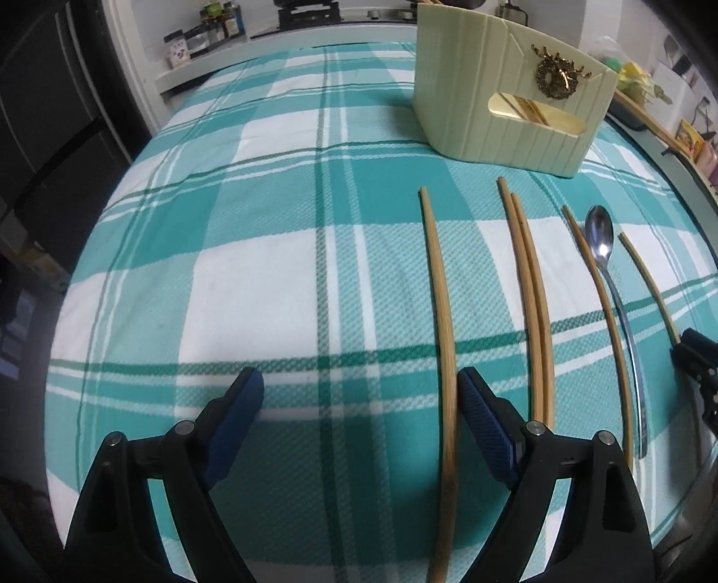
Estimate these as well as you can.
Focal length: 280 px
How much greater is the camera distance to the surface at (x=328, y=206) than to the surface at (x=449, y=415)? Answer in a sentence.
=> I'd say 6.3 cm.
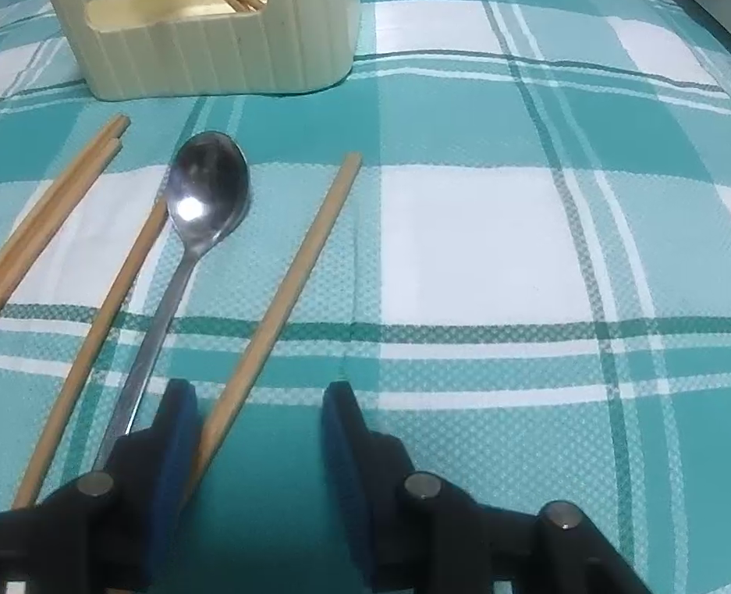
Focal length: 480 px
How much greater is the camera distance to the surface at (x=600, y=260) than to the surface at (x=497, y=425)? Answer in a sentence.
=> I'd say 3.3 cm.
